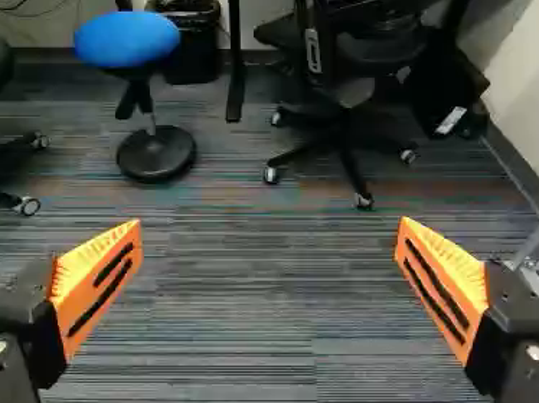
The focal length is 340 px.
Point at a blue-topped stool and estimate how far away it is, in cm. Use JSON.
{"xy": [127, 42], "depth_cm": 100.1}
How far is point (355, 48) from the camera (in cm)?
100.6
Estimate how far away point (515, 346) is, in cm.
10.7
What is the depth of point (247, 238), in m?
1.190
